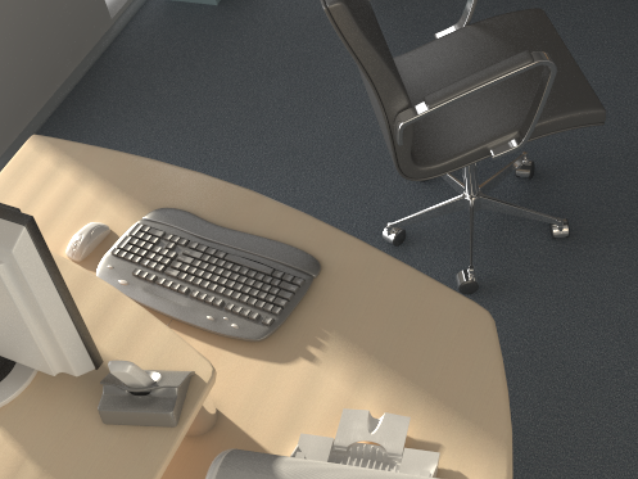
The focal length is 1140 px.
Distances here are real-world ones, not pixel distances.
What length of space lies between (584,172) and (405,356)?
151 centimetres

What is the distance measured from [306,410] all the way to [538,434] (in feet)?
3.11

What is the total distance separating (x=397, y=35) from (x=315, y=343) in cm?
213

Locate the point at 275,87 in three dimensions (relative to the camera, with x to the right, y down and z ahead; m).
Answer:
(-0.16, -0.54, 4.04)

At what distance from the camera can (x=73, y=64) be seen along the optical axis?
4276mm

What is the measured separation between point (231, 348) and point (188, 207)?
1.46ft

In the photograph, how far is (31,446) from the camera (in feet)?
6.56

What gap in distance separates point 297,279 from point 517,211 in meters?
1.15

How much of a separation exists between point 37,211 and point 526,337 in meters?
1.34

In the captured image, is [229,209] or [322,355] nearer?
[322,355]

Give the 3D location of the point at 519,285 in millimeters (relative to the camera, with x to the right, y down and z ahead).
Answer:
(562, 129, 3224)

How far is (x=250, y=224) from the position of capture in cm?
252

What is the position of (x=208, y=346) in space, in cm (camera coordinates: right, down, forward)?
(-22, 21, 230)

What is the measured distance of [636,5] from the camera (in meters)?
4.01

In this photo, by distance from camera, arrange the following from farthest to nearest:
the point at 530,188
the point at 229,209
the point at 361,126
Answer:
the point at 361,126, the point at 530,188, the point at 229,209

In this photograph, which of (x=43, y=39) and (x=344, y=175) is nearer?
(x=344, y=175)

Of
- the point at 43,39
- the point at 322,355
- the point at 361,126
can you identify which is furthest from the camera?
the point at 43,39

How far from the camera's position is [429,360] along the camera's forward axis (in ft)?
7.16

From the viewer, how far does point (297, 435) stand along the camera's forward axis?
211 cm

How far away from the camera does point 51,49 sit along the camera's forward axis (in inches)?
163

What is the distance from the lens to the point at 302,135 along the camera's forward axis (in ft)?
12.6

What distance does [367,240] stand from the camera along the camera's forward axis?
3.44 m
